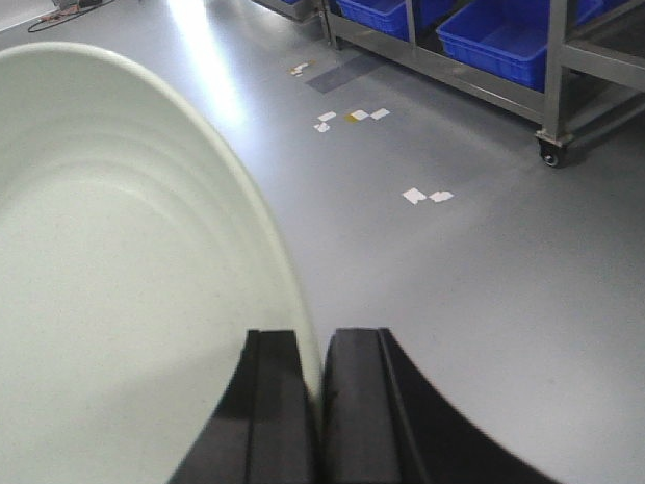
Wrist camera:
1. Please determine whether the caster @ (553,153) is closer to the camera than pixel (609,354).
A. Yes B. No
B.
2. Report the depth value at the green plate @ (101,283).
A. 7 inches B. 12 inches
A.
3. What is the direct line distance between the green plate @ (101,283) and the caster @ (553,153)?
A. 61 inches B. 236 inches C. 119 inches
A.
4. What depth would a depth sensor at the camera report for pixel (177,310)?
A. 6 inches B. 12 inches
A.
